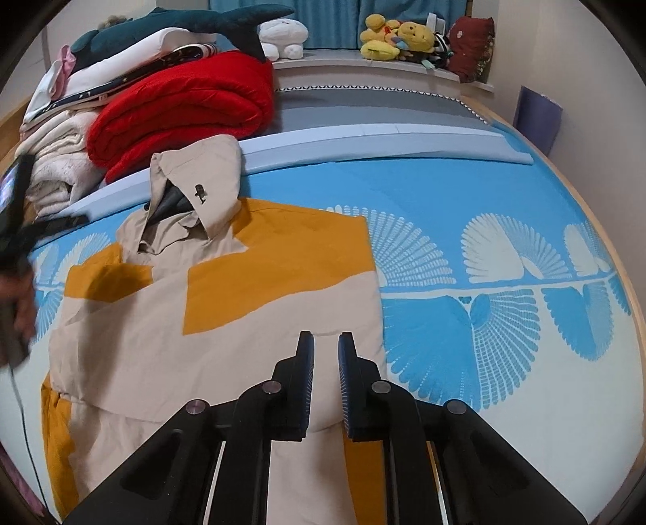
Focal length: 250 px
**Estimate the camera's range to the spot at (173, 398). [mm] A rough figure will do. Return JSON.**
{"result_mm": 223}

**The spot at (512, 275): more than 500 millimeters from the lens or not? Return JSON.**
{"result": false}

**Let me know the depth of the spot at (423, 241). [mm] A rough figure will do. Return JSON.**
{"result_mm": 347}

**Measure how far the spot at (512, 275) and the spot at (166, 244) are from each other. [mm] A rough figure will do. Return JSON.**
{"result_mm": 553}

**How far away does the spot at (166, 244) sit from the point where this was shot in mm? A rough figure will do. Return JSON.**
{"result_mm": 348}

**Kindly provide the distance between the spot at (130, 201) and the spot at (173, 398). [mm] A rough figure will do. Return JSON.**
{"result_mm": 479}

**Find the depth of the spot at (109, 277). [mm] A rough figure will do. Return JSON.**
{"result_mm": 298}

